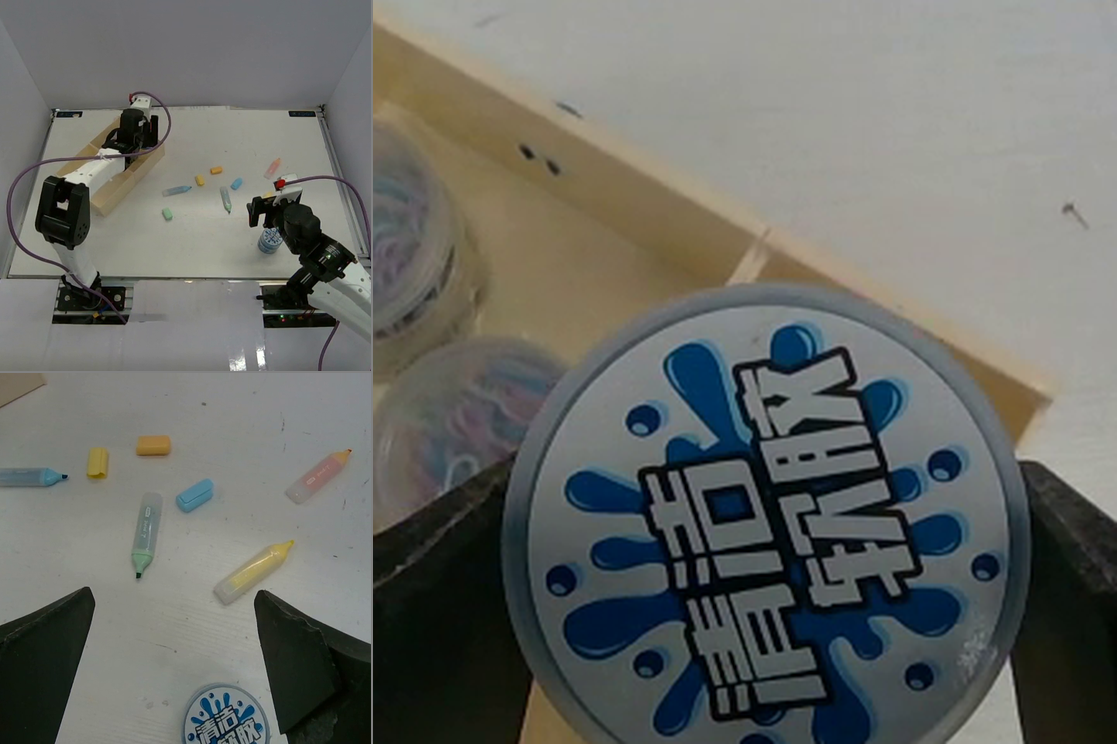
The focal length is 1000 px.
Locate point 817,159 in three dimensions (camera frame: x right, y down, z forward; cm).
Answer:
(2.3, -6.6, 30.9)

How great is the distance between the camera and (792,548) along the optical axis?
11.8 cm

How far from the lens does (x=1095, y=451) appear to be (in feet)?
0.931

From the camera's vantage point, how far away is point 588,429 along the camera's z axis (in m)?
0.120

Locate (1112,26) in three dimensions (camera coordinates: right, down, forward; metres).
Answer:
(0.117, -0.110, 0.310)

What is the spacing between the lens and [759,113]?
1.031 feet

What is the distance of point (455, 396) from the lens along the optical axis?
24.8 cm

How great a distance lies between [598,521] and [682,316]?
2.6 cm

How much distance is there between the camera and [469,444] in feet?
0.800

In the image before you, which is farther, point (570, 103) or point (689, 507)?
point (570, 103)

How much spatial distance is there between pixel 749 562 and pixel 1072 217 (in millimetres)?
217

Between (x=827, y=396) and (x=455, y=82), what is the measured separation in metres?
0.175

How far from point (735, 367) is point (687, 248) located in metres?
0.159

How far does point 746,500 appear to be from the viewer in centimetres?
11.8

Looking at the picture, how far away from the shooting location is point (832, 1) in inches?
12.60

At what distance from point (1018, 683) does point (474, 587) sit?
2.72 inches

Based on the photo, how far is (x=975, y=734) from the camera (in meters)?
0.272

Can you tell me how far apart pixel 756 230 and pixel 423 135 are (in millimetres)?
141

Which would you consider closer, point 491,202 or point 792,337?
point 792,337

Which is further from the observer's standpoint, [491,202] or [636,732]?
[491,202]

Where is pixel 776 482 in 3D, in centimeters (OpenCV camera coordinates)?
(0.4, 1.3, 11.8)
